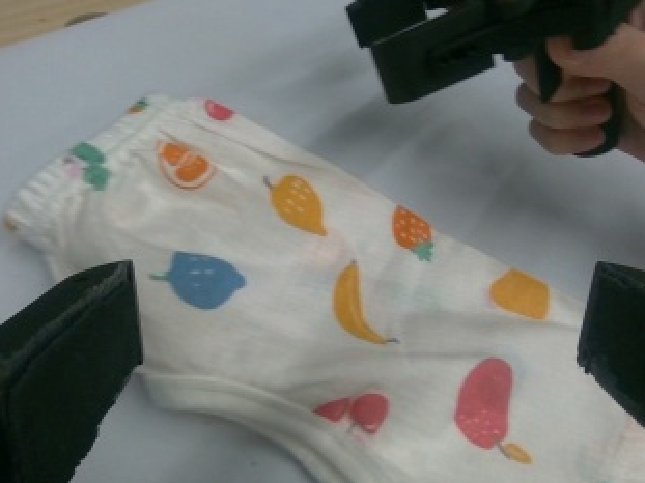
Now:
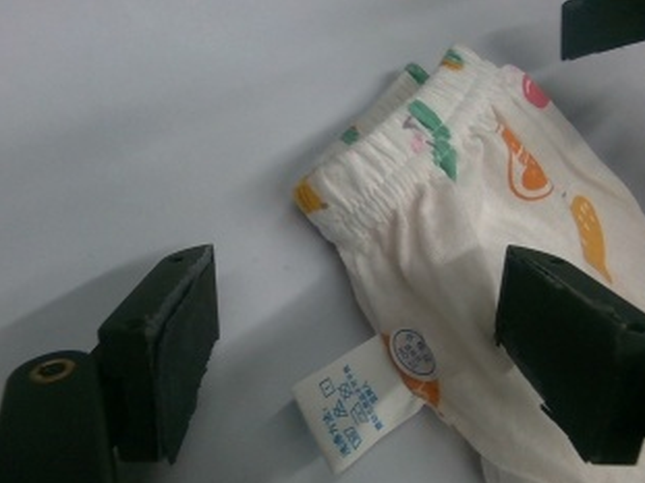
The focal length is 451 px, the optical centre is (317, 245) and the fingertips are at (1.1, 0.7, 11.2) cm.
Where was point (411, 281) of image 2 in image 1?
[72, 263]
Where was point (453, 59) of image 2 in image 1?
[139, 104]
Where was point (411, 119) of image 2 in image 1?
[71, 156]
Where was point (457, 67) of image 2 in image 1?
[138, 110]
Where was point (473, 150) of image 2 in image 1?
[130, 165]
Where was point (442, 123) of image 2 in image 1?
[101, 153]
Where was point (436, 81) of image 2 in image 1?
[115, 125]
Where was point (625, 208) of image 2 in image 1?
[336, 176]
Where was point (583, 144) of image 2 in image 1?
[274, 137]
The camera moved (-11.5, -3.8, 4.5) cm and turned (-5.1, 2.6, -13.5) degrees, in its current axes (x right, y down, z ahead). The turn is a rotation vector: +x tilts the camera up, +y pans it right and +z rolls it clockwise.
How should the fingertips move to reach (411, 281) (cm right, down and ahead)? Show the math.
Match in image 1: (72, 263)
Lens distortion: small
Corrected for the turn = (72, 263) rotated by (5.1, -2.6, 13.5) degrees = (51, 161)
Parallax in x = 51 - 411 = -360 px
Pixels from centre = 51 - 317 = -266 px
Depth = (focal length × move right - pixels from centre × move ahead) / parallax = (451 × (-11.5) - (-266) × 4.5) / (-360) = (-5186.5 - (-1197)) / (-360) = -3989.5 / (-360) = 11.1 cm
Right of the camera = (x - centre x) × depth / focal length = (411 - 317) × 11.1 / 451 = 2.3 cm
Down from the camera = (y - centre y) × depth / focal length = (281 - 245) × 11.1 / 451 = 0.9 cm
From the fingertips = (right, down, depth) - fingertips = (2.3, 0.9, 11.1) - (1.1, 0.7, 11.2) = (1.2, 0.2, -0.1) cm
If I closed now, would that point be between the fingertips? yes
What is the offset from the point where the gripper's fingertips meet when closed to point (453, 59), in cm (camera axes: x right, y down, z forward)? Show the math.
Match in image 1: (139, 104)
Lens distortion: small
Corrected for the turn = (139, 104) rotated by (5.1, -2.6, 13.5) degrees = (153, 13)
Parallax in x = 153 - 453 = -300 px
Pixels from centre = 153 - 317 = -164 px
Depth = (focal length × move right - pixels from centre × move ahead) / parallax = (451 × (-11.5) - (-164) × 4.5) / (-300) = (-5186.5 - (-738)) / (-300) = -4448.5 / (-300) = 14.8 cm
Right of the camera = (x - centre x) × depth / focal length = (453 - 317) × 14.8 / 451 = 4.5 cm
Down from the camera = (y - centre y) × depth / focal length = (59 - 245) × 14.8 / 451 = -6.1 cm
From the fingertips = (right, down, depth) - fingertips = (4.5, -6.1, 14.8) - (1.1, 0.7, 11.2) = (3.4, -6.8, 3.6) cm
If I closed now, would that point be between the fingertips? no
